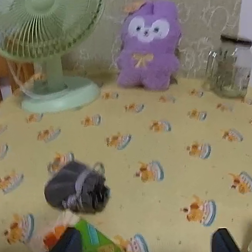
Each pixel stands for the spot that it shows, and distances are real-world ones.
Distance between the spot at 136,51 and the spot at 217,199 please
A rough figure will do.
Roughly 14in

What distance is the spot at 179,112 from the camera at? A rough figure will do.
Roughly 17in

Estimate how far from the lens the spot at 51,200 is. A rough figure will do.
Roughly 9in

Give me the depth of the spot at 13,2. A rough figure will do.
Roughly 12in

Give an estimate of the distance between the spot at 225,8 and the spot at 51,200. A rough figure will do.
Roughly 22in

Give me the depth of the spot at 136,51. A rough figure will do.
Roughly 20in

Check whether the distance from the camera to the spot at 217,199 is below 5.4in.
No

